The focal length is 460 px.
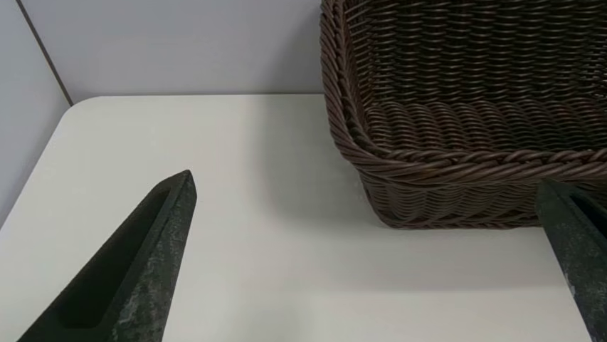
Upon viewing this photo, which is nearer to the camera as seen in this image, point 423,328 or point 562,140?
point 423,328

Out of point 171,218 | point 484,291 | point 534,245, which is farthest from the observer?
point 534,245

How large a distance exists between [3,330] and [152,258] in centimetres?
25.8

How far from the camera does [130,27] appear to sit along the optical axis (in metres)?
0.40

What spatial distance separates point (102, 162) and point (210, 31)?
0.459ft

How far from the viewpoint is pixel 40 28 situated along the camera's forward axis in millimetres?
399

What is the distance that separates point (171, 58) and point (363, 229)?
0.757ft

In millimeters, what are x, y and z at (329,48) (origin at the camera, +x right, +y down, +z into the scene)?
(17, -78, 300)

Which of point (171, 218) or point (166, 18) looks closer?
point (171, 218)

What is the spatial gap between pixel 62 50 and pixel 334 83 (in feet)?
0.89

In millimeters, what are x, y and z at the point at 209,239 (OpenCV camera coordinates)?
(-65, 48, 323)

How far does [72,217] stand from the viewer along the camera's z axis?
34.3 centimetres

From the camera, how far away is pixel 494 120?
1.255 ft

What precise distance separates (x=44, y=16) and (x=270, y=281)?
28.9 centimetres

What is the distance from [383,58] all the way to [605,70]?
19.4 centimetres

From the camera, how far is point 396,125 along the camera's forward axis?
1.254ft

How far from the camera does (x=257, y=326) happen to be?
0.28 metres

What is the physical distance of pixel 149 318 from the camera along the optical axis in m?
0.09

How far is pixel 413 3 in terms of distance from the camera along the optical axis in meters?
0.36

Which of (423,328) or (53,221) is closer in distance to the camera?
(423,328)

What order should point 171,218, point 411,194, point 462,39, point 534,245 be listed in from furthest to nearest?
point 462,39, point 534,245, point 411,194, point 171,218

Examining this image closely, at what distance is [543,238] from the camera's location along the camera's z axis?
0.31m

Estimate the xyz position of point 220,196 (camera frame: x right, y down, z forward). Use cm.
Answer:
(-6.3, 2.0, 35.2)
